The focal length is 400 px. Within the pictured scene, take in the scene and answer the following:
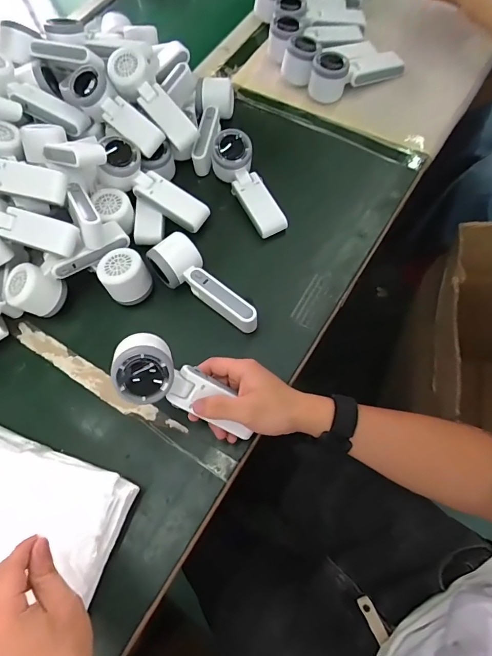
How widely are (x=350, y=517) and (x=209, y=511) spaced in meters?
0.25

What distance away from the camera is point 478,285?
3.636ft

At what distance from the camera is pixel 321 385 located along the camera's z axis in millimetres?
1130

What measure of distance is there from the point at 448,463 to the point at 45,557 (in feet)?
1.28

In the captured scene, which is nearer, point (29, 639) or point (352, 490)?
point (29, 639)

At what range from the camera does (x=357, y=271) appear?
1.758 ft

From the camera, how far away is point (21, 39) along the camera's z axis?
23.65 inches

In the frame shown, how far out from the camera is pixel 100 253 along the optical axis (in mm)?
509

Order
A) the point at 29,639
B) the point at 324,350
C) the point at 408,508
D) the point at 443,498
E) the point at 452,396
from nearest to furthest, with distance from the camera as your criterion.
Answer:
the point at 29,639, the point at 443,498, the point at 408,508, the point at 452,396, the point at 324,350

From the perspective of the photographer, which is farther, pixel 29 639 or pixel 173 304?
pixel 173 304

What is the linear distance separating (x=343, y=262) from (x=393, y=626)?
0.46 m

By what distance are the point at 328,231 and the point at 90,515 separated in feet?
1.48

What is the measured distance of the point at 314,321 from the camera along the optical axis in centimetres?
51.7

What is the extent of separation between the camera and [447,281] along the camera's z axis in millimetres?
697

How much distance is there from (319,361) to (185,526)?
77.7cm

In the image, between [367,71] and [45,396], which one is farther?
[367,71]

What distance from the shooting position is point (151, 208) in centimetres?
56.7

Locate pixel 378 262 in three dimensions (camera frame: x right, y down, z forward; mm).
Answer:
(394, -195, 1188)

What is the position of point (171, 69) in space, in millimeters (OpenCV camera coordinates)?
(-112, -391, 607)

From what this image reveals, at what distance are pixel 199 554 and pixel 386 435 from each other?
15.40 inches

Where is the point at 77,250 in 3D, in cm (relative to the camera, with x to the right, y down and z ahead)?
(-20.8, -9.5, 49.3)

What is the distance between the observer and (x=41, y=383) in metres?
0.51

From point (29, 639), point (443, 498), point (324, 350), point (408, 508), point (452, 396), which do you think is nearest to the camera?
point (29, 639)
